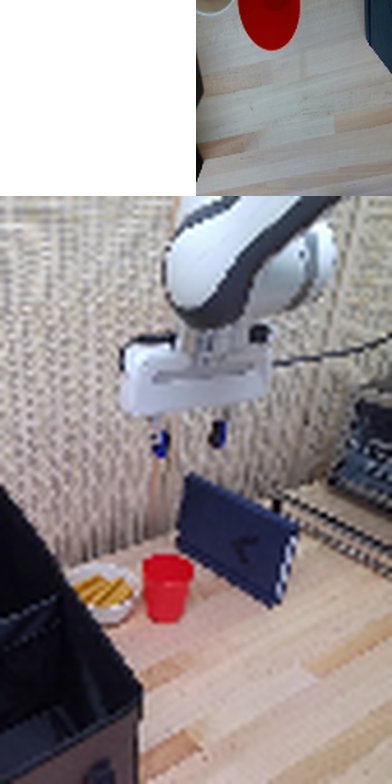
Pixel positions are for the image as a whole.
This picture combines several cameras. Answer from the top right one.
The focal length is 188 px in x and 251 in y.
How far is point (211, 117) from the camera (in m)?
0.366
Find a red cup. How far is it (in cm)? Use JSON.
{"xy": [270, 22], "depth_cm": 26.5}
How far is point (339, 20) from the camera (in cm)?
30.9
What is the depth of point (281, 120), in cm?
37.2
